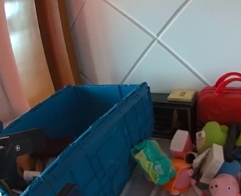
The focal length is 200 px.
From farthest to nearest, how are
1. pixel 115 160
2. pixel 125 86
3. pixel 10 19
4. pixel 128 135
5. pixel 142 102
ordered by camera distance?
pixel 10 19, pixel 125 86, pixel 142 102, pixel 128 135, pixel 115 160

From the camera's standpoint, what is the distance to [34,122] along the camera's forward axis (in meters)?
0.735

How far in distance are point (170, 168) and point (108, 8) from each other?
0.756 metres

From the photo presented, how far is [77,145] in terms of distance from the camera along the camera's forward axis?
432mm

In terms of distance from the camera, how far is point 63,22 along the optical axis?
91.7 cm

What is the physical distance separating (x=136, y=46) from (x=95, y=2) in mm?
313

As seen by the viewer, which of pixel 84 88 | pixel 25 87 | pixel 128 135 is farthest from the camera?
pixel 25 87

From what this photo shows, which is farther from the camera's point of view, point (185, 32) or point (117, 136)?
point (185, 32)

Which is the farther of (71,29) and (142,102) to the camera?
(71,29)

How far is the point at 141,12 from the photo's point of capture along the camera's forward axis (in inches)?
32.41

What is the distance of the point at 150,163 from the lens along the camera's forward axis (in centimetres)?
55.1

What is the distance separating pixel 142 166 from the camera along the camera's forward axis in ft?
1.812

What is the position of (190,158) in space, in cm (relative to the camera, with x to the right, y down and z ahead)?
(23.7, 20.5, 61.5)

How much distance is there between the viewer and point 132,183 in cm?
66.3

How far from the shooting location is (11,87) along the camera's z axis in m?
1.533

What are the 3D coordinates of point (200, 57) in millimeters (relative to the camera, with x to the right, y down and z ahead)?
(333, -183, 782)

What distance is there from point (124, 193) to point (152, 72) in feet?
1.812

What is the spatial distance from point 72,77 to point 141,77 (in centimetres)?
35.4

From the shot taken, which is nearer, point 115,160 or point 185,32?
point 115,160

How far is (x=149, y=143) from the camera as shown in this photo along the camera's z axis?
0.608 metres

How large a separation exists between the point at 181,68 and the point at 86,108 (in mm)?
469

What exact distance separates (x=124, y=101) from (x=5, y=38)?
132.9 cm

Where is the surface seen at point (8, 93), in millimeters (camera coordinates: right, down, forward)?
(-1029, -78, 1592)
